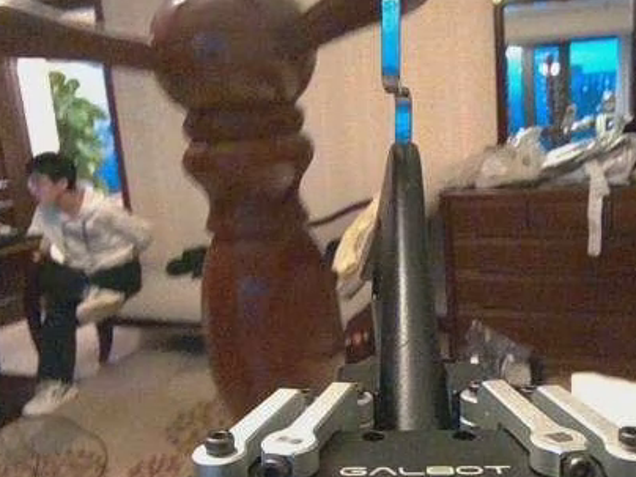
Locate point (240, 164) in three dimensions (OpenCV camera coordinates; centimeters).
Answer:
(-4.0, -3.9, 32.9)

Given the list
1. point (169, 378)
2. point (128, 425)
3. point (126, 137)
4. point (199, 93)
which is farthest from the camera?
point (126, 137)

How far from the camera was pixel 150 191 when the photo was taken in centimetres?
409.9

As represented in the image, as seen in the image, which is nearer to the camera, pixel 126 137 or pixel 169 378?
pixel 169 378

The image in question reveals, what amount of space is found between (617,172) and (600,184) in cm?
13.1

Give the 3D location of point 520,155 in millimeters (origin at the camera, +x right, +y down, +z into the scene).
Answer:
(961, -398, 2871)

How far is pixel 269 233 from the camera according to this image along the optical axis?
346mm

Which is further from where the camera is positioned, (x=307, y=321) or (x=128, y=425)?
(x=128, y=425)

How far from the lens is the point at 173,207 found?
4055 millimetres

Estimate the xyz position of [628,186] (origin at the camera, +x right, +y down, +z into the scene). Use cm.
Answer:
(136.2, -22.9, 260.4)

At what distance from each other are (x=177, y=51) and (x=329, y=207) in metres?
3.344

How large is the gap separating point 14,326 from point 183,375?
1667 mm

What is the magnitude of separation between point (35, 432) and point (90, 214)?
105.6 centimetres

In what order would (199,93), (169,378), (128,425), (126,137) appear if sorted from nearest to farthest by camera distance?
(199,93)
(128,425)
(169,378)
(126,137)

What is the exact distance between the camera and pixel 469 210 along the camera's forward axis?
2856 millimetres

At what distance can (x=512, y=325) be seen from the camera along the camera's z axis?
114.27 inches

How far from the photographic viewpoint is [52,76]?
4.266 meters

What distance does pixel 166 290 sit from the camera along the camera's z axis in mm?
3429

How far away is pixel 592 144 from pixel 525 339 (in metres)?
0.977

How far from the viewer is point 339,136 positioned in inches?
139.44

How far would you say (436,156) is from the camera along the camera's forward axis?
3.349m

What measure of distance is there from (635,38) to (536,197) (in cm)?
94.9
